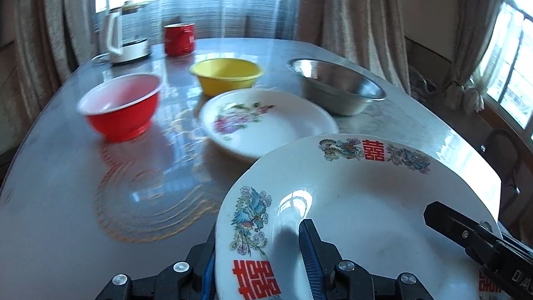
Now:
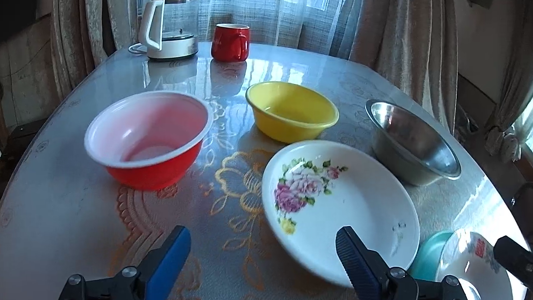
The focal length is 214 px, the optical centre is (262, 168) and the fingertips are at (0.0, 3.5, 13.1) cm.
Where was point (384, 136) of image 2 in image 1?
[307, 82]
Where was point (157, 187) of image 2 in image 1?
[130, 135]
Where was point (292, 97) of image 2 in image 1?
[227, 65]
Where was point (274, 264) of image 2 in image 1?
[219, 166]
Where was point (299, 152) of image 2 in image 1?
[231, 97]
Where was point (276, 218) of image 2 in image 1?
[214, 134]
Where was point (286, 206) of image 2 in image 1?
[223, 130]
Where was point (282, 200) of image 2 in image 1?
[219, 128]
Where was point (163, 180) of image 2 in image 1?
[134, 126]
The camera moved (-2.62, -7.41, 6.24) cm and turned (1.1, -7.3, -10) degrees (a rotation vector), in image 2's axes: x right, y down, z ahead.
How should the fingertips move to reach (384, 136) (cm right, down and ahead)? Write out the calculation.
Match in image 1: (307, 82)
Lens distortion: too large to triangulate
Depth by eye: about 22.6 cm
Right of the camera: about 14.7 cm
Down from the camera: about -3.8 cm
Offset = (right, down, depth) - fingertips = (14.7, -3.8, 22.6) - (0.0, 3.5, 13.1) = (14.7, -7.3, 9.5) cm
Would closing now pinch that exact spot? no
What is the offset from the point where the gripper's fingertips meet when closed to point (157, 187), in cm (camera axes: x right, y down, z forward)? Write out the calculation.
Match in image 1: (130, 135)
Lens distortion: too large to triangulate
Depth by eye: about 16.6 cm
Right of the camera: about -9.0 cm
Down from the camera: about 1.6 cm
Offset = (right, down, depth) - fingertips = (-9.0, 1.6, 16.6) - (0.0, 3.5, 13.1) = (-9.0, -1.9, 3.5) cm
Would closing now pinch that exact spot? no
